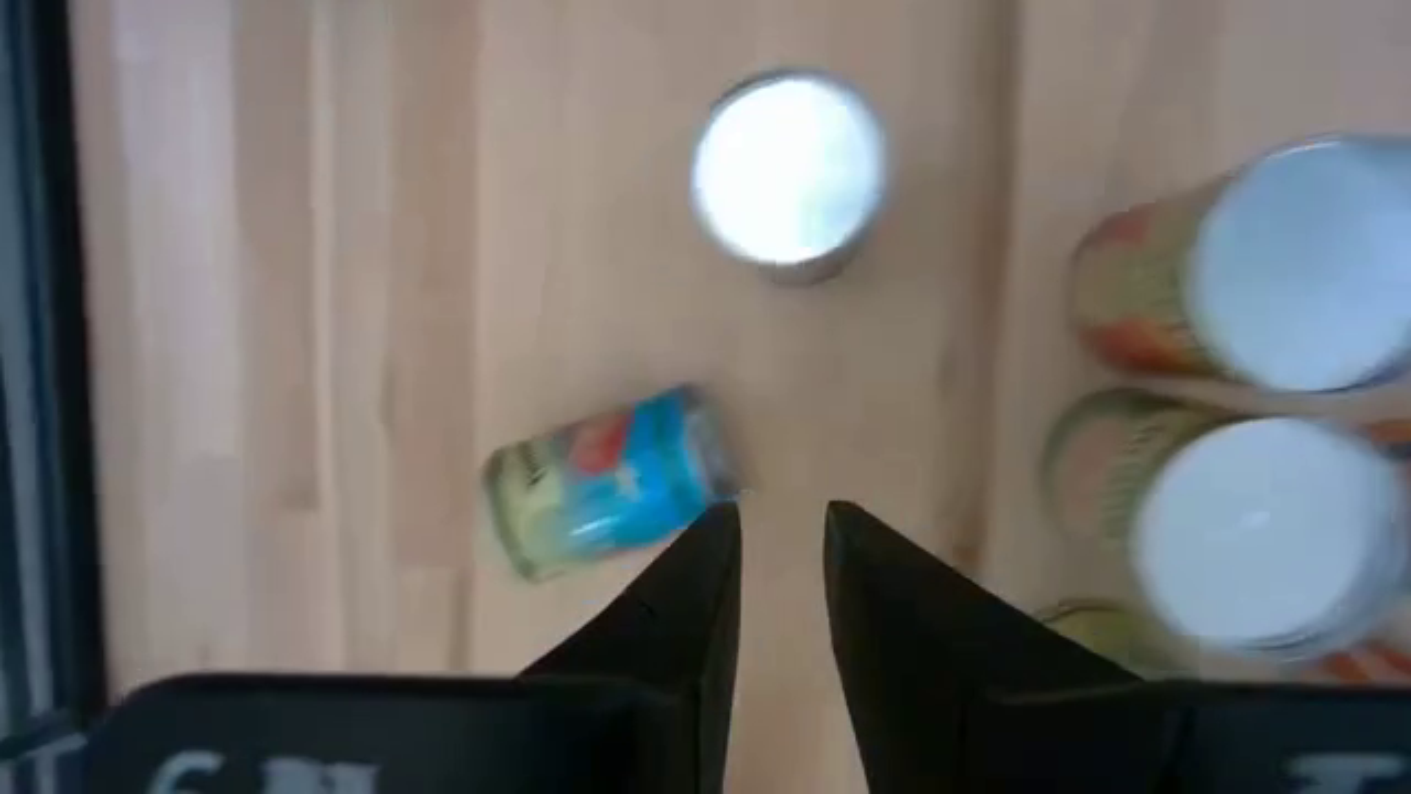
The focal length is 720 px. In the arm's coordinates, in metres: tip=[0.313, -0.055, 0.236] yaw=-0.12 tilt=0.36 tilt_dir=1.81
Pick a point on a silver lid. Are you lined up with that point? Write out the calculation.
Silver lid: pixel (790, 146)
Going straight down, the gripper lands at: (799, 437)
Gap right in the picture ≈ -0.002 m
Gap up in the picture ≈ 0.107 m
Picture right, in the arm's axes = (cos(yaw), sin(yaw)) = (cos(-0.12), sin(-0.12)) = (0.993, -0.120)
Picture up, in the arm's axes = (-sin(yaw), cos(yaw)) = (0.120, 0.993)
Move = gap right × picture right + gap up × picture up = -0.002 × (0.993, -0.120) + 0.107 × (0.120, 0.993) = (0.011, 0.106) m
New position = tip + move = (0.313, -0.055) + (0.011, 0.106) = (0.324, 0.051) m
Length of the move = √(0.011² + 0.106²) = 0.107 m
Lined up (within 0.02 m)? 0.107 ≥ 0.02, so no
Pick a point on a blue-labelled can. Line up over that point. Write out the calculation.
Blue-labelled can: pixel (596, 488)
Going straight down, the gripper lands at: (799, 437)
Gap right in the picture ≈ -0.085 m
Gap up in the picture ≈ -0.017 m
Picture right, in the arm's axes = (cos(yaw), sin(yaw)) = (cos(-0.12), sin(-0.12)) = (0.993, -0.120)
Picture up, in the arm's axes = (-sin(yaw), cos(yaw)) = (0.120, 0.993)
Move = gap right × picture right + gap up × picture up = -0.085 × (0.993, -0.120) + (-0.017) × (0.120, 0.993) = (-0.086, -0.007) m
New position = tip + move = (0.313, -0.055) + (-0.086, -0.007) = (0.227, -0.062) m
Length of the move = √((-0.086)² + (-0.007)²) = 0.086 m
Lined up before the move (within 0.02 m)? 0.086 ≥ 0.02, so no
